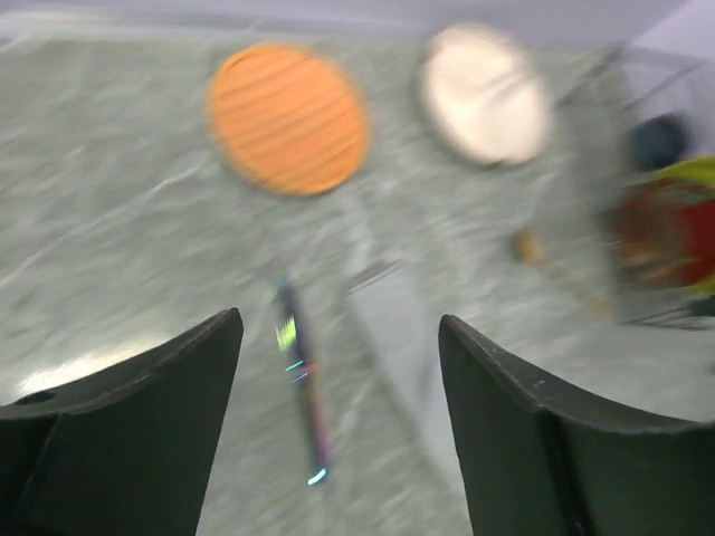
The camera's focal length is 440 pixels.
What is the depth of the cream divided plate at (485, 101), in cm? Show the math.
Actual span ≈ 21.0 cm
Edges: (447, 29), (519, 162)
Apparent span = √((519 - 447)² + (162 - 29)²) = 151 px
Depth = focal length · actual span / apparent span = 440 · 21.0 / 151 = 61.2 cm
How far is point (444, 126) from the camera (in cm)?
56.2
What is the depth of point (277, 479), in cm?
41.4
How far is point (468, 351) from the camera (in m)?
0.112
